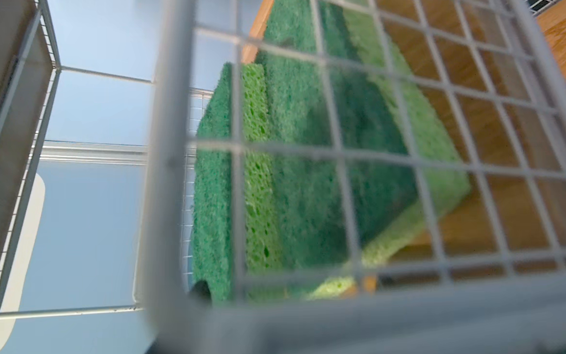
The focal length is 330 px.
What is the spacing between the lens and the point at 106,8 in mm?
401

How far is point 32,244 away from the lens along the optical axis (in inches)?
27.15

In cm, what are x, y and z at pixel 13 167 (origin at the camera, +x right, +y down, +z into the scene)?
(-20.4, -0.8, 24.9)

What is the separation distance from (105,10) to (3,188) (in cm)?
27.1

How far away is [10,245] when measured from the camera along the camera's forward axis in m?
0.268

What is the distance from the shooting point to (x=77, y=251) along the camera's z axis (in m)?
0.720

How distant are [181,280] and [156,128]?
18mm

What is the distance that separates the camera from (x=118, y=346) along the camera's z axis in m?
0.716

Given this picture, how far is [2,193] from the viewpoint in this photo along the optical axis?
0.786ft

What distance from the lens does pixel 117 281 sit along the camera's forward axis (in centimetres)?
73.9

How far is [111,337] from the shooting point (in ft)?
2.341

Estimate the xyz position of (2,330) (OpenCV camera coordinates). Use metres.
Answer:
(-0.509, 0.253, 0.646)

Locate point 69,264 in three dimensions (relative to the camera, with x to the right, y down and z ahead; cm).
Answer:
(-43.8, 16.1, 70.9)

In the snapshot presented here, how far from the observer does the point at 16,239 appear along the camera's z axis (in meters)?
0.274

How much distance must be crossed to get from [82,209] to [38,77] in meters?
0.547
